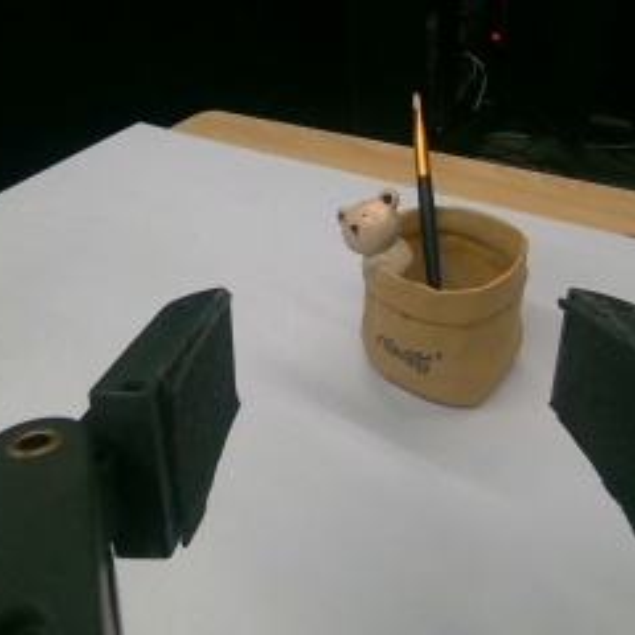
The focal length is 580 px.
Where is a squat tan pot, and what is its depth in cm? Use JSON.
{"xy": [443, 334], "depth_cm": 26.2}
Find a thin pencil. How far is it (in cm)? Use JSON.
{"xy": [427, 212], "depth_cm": 29.1}
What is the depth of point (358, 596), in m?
0.231
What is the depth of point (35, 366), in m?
0.366
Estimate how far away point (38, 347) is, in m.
0.379
